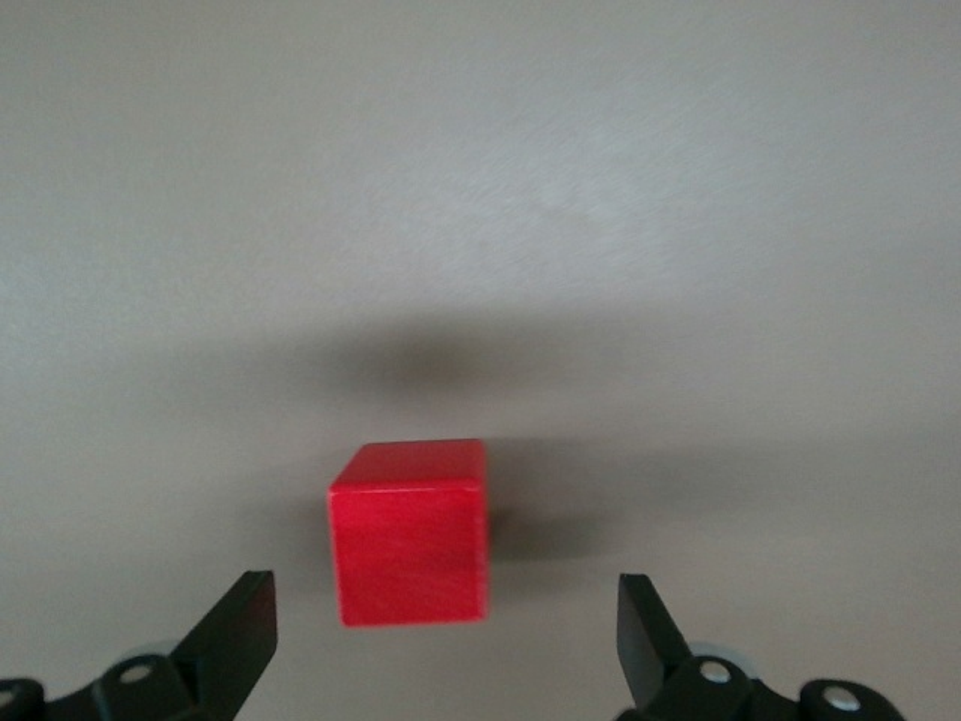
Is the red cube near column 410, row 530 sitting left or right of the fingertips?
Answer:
left
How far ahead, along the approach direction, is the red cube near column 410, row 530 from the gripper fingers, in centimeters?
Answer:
About 2.9 cm, forward only.
